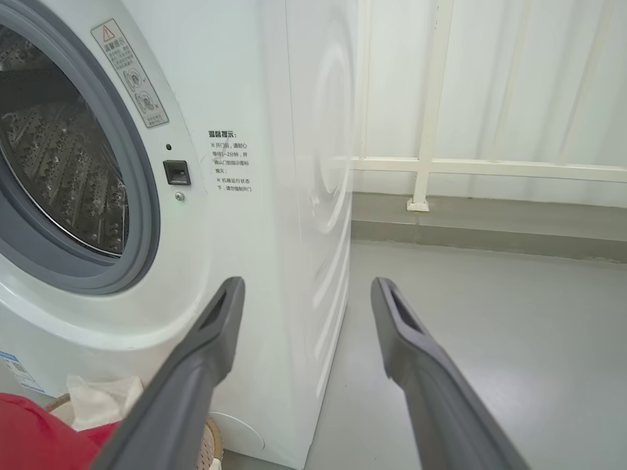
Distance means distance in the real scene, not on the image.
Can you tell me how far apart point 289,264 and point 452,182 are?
99.7cm

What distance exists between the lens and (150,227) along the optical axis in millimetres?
306

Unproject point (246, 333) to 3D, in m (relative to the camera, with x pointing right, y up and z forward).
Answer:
(-0.068, -0.099, 0.319)

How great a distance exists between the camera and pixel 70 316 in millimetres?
426

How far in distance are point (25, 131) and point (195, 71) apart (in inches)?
16.89

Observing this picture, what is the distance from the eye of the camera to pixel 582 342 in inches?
27.52

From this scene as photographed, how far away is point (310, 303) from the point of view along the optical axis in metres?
0.38

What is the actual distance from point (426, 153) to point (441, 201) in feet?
0.79

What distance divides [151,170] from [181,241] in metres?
0.07

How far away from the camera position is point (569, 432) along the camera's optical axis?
522 millimetres

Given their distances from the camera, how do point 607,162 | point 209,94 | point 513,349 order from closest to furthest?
1. point 209,94
2. point 513,349
3. point 607,162

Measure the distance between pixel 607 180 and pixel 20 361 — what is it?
1476 millimetres

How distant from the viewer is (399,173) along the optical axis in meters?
1.08

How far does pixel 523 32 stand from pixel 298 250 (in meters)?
0.93

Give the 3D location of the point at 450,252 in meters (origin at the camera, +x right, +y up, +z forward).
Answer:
(0.430, -0.054, 1.035)

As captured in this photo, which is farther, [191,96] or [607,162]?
[607,162]

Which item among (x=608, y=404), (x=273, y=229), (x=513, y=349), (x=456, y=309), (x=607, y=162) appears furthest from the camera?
(x=607, y=162)

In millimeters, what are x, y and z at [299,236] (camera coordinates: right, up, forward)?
(-14, -1, 306)

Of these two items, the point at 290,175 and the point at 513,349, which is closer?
the point at 290,175

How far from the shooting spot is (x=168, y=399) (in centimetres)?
6.0

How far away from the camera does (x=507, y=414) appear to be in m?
0.55

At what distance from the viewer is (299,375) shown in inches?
14.24
